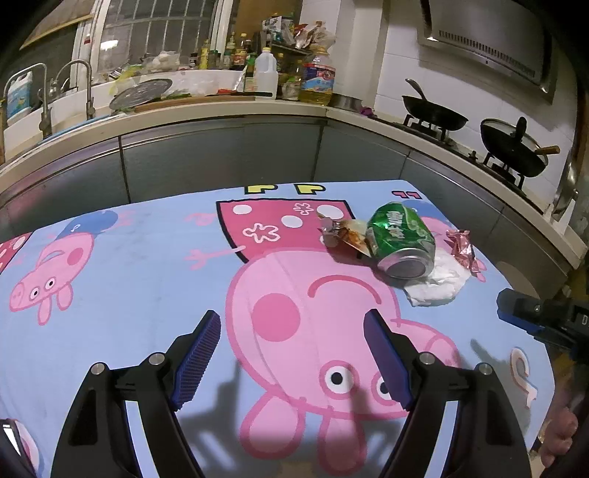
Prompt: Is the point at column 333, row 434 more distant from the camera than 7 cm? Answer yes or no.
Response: Yes.

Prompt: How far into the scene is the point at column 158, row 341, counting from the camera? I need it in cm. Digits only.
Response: 15.5

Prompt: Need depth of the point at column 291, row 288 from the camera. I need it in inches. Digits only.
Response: 8.6

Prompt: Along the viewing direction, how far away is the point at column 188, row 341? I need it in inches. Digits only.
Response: 3.3

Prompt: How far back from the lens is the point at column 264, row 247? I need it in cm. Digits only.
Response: 25.6

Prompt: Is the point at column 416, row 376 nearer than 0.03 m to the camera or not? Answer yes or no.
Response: No.

